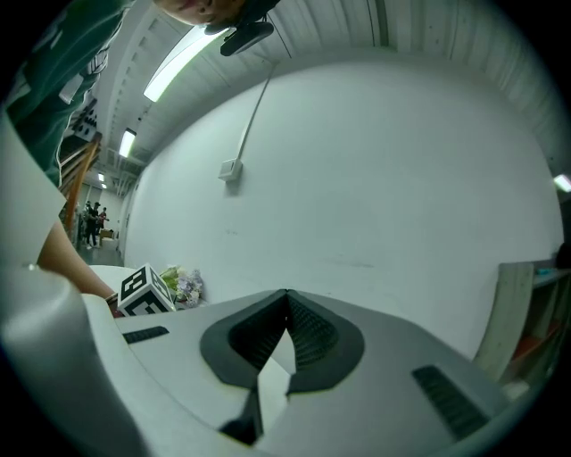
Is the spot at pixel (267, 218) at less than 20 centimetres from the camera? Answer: no
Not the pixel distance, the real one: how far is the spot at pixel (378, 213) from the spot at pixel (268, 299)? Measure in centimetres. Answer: 34.4 centimetres
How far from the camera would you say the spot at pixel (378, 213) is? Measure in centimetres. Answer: 30.8 centimetres
